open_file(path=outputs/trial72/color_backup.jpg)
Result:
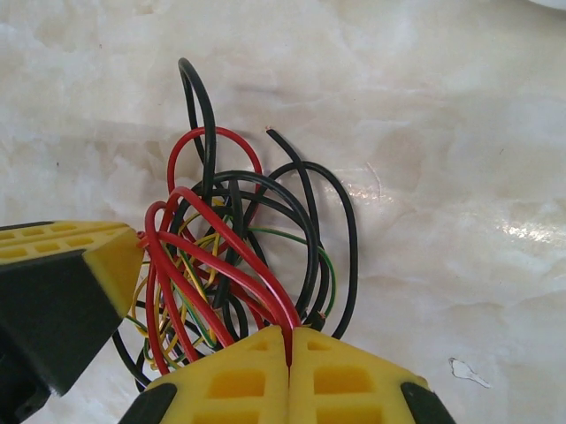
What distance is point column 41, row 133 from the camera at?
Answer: 20.9 cm from the camera.
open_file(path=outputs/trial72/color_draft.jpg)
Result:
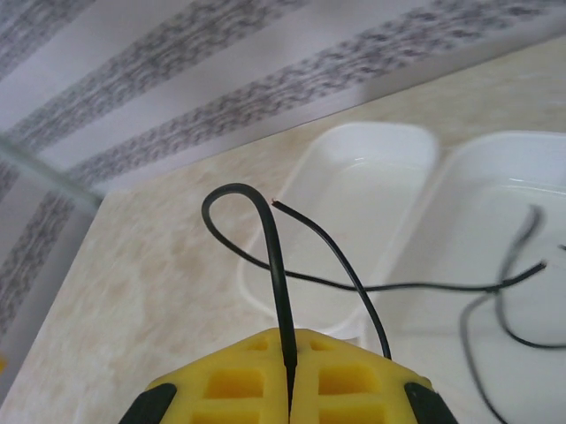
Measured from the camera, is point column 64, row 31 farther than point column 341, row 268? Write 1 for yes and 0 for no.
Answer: 1
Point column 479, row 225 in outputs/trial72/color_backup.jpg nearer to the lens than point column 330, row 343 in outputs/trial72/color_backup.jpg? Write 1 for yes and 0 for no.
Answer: 0
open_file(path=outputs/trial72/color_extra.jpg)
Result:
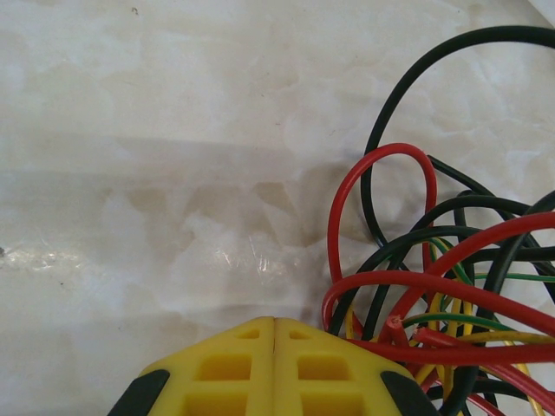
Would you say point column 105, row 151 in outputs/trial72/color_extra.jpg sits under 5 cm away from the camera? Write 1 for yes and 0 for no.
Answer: 0
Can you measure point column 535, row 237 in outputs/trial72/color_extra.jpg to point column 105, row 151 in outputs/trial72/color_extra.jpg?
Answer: My estimate is 16.8 cm.
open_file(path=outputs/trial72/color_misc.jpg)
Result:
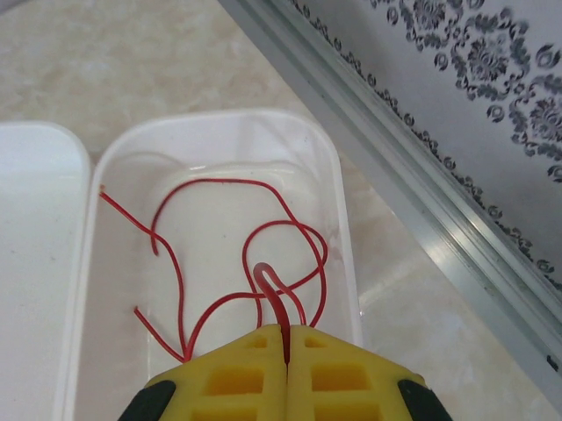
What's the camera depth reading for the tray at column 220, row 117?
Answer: I'd estimate 24.0 cm.
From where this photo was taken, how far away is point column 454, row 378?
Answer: It's 23.7 cm away.
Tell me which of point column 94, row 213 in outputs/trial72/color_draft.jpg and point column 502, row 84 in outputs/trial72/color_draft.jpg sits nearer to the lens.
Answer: Closer: point column 502, row 84 in outputs/trial72/color_draft.jpg
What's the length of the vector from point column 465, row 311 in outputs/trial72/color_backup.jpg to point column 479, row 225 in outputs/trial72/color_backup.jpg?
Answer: Close to 3.5 cm.
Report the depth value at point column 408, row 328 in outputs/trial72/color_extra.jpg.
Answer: Estimated at 9.1 cm.
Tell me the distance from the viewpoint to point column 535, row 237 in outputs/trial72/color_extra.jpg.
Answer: Depth: 14.4 cm.
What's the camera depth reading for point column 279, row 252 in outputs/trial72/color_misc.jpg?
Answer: That's 26.7 cm.
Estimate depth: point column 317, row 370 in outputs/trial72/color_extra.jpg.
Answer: I'd say 7.4 cm.
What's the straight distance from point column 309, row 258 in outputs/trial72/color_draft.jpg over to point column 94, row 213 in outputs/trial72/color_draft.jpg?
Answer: My estimate is 69.1 cm.
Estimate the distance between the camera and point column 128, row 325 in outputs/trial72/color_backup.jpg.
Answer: I'd say 19.8 cm.
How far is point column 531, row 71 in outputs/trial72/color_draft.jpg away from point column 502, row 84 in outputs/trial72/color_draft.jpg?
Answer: roughly 3.1 cm
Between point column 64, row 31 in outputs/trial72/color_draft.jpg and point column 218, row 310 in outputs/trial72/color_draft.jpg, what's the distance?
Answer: roughly 46.3 cm
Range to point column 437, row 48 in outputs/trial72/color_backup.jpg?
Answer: It's roughly 13.2 cm from the lens.
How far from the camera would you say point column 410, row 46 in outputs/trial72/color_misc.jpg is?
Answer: The camera is 28.7 cm from point column 410, row 46 in outputs/trial72/color_misc.jpg.
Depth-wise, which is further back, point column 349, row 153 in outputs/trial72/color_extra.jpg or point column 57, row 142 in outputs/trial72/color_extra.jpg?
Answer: Point column 349, row 153 in outputs/trial72/color_extra.jpg is the farther one.
